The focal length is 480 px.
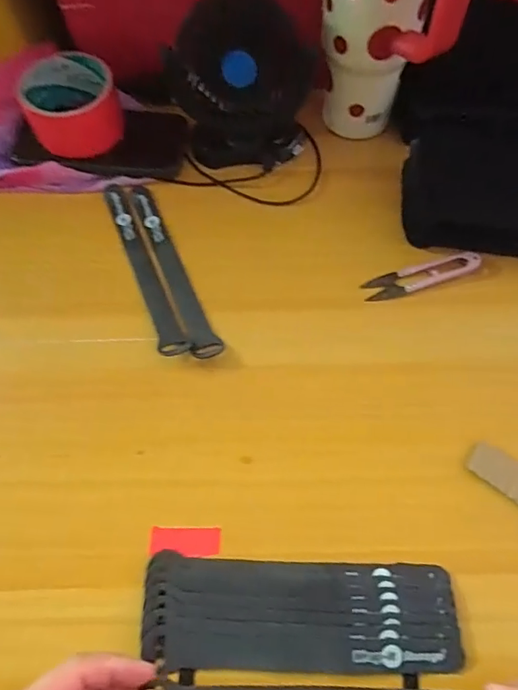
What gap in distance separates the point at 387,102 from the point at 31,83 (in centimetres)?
33.7

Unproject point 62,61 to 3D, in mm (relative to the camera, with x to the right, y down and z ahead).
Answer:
(-191, -275, 465)

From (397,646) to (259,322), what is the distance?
248mm

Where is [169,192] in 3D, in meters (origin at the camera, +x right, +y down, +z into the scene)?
(-0.087, -0.147, 0.464)

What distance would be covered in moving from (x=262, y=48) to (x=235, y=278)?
19.8cm

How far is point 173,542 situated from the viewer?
0.335 m

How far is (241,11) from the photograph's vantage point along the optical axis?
386mm

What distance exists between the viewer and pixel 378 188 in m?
0.448

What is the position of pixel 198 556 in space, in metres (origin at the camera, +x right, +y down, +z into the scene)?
(-0.041, 0.145, 0.333)

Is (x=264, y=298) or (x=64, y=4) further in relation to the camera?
(x=64, y=4)

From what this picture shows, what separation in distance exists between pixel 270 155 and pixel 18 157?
24.8 centimetres

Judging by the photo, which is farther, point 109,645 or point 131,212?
point 131,212

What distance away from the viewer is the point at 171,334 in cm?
39.3

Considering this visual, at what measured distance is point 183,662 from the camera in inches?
12.04

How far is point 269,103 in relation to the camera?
441mm

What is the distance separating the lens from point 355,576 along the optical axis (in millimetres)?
321

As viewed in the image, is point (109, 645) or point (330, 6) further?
point (330, 6)

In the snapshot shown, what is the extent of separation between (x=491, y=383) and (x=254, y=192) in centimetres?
27.1

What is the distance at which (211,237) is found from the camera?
0.441 m

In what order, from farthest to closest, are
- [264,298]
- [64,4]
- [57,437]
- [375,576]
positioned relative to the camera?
[64,4] > [264,298] > [57,437] > [375,576]

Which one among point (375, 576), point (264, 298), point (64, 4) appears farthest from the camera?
point (64, 4)

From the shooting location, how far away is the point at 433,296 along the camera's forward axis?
400 millimetres

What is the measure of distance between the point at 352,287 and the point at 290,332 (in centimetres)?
6.8
